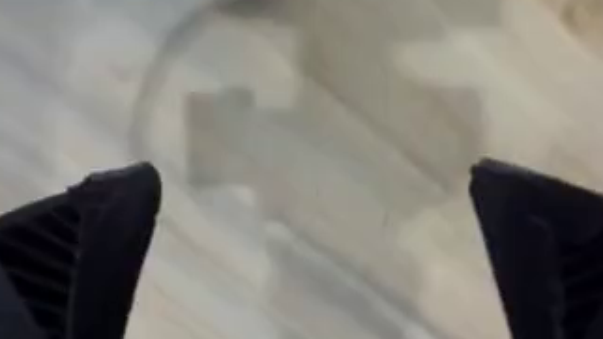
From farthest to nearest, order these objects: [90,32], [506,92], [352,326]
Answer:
[352,326], [506,92], [90,32]

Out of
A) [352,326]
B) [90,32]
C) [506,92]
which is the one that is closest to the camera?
[90,32]

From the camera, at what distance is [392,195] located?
470 millimetres

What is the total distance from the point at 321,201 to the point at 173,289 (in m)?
0.118

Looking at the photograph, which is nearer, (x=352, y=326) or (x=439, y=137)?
(x=439, y=137)

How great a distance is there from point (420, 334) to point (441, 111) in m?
0.163

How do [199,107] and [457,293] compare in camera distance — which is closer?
[199,107]

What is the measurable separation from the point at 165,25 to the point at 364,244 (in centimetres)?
19.8

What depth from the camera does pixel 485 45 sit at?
1.471 feet

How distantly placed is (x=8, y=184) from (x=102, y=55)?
105 millimetres

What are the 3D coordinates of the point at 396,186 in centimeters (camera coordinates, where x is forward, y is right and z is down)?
(46.9, 6.5, 1.1)

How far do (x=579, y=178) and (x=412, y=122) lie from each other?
0.128m

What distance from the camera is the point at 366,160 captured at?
462 millimetres

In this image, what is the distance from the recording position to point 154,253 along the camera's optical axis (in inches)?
18.41

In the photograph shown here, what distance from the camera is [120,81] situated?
17.17 inches

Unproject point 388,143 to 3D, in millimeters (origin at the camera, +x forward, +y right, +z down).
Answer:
(461, 59, -18)

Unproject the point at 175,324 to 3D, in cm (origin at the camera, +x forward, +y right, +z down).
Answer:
(48.2, -8.7, 10.7)

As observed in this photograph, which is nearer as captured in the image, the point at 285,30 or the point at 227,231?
the point at 285,30

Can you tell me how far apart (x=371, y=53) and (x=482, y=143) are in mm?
99

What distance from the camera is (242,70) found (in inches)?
17.33

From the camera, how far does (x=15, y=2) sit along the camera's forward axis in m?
0.419

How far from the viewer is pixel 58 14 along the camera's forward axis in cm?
42.2

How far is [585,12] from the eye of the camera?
17.62 inches
